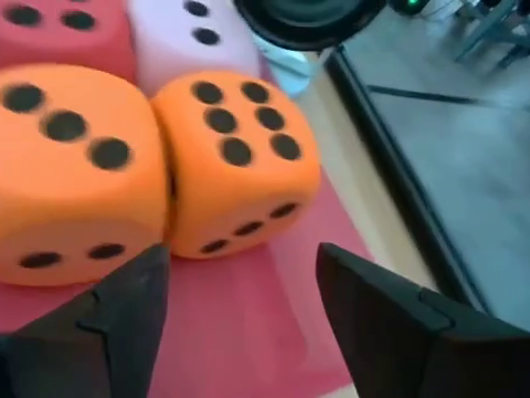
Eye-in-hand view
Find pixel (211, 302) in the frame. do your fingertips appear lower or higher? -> Higher
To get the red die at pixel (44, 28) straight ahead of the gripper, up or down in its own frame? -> up
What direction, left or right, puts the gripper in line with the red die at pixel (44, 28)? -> left
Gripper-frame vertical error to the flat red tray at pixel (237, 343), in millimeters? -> 88 down
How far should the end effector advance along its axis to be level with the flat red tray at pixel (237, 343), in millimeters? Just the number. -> 60
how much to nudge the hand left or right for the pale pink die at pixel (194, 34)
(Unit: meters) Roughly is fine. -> 0.02 left
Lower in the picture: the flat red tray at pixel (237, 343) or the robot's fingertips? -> The flat red tray at pixel (237, 343)
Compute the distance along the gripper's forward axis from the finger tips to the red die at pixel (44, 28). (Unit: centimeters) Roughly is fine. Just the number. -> 9
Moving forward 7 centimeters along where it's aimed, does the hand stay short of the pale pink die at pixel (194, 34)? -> Yes
